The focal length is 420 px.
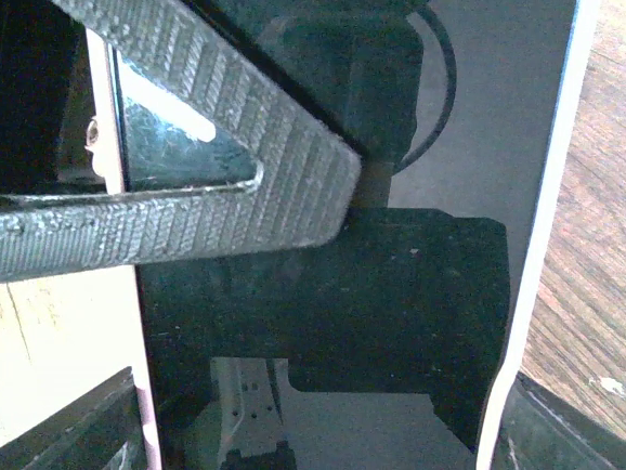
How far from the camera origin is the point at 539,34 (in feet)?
0.211

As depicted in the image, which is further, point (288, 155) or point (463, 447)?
point (463, 447)

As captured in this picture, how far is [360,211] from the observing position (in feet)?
0.245

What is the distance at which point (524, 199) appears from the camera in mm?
72

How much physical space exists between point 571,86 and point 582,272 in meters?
0.208

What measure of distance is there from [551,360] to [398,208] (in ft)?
0.643

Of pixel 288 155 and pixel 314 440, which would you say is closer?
pixel 288 155

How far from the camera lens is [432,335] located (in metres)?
0.079

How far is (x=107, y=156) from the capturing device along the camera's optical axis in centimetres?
6.8

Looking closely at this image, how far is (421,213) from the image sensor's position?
2.94 inches

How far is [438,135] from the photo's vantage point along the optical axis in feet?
0.233

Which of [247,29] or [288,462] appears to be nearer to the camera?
[247,29]

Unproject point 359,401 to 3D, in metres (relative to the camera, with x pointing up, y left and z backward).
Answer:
(-0.034, -0.009, -0.085)

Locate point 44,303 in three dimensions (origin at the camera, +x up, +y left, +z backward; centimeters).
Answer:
(-4.9, 18.9, -29.5)

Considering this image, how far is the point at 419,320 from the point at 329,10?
0.179 ft

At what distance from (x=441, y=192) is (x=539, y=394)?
0.037m

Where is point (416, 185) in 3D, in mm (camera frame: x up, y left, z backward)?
(9, -18, -73)

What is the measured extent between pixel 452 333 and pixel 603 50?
0.318 m

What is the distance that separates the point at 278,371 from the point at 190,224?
1.49 inches

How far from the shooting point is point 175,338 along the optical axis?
8.2 centimetres

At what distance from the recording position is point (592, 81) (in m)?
0.287
